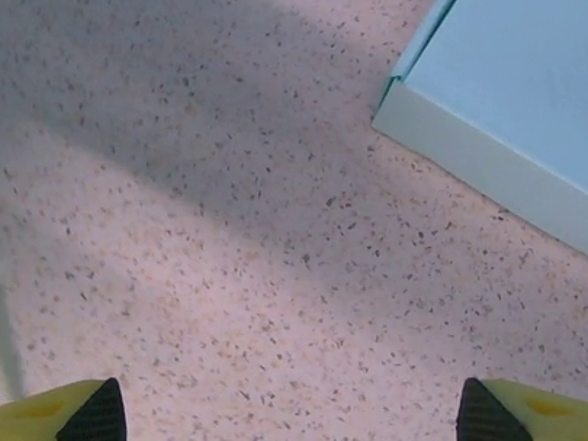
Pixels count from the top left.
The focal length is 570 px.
Is the small light blue box at (x=577, y=118) left or right of the robot hand? Reply in plain English.

My answer: right.

Still short of the small light blue box at (x=577, y=118) after the jaws advance 9 cm straight ahead? Reply YES or NO.

YES.

